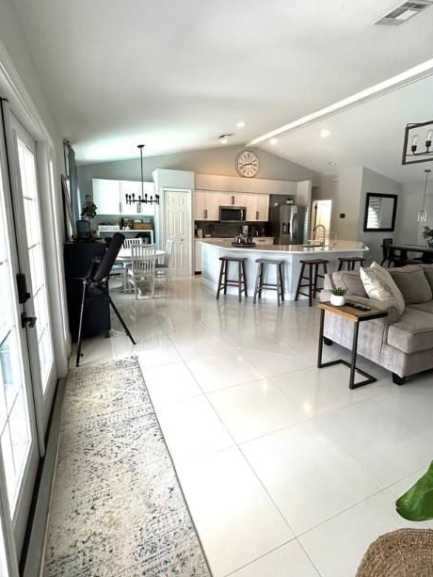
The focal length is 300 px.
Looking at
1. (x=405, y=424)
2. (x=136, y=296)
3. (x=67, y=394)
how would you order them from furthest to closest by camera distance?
1. (x=136, y=296)
2. (x=67, y=394)
3. (x=405, y=424)

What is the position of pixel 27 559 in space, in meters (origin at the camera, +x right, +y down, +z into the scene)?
(-0.78, 1.12, 1.38)

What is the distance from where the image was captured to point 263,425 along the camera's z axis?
2.20 m

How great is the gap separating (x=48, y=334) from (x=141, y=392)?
3.09 ft

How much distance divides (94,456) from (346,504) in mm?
1464

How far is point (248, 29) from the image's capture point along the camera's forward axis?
2.03 m

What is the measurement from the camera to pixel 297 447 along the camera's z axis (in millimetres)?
2006

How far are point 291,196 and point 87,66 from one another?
6695 mm

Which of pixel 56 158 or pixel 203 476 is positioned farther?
pixel 56 158

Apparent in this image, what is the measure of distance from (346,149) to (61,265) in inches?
254

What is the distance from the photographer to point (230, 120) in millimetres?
4645

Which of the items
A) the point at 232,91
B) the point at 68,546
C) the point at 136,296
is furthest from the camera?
the point at 136,296

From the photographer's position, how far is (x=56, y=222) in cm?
263

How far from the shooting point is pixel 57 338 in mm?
2783

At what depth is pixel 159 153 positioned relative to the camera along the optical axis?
6845mm

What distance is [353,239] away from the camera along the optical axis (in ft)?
25.1

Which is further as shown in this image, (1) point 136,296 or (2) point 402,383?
(1) point 136,296

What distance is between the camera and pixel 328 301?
117 inches

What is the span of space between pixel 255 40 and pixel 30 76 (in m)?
1.61

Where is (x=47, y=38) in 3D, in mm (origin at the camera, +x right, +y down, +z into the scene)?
(-993, -1477, 1717)

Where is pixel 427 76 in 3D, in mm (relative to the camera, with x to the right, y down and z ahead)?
(2726, -2736, 3600)

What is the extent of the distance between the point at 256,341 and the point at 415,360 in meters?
1.61

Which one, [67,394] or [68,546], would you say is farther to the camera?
[67,394]
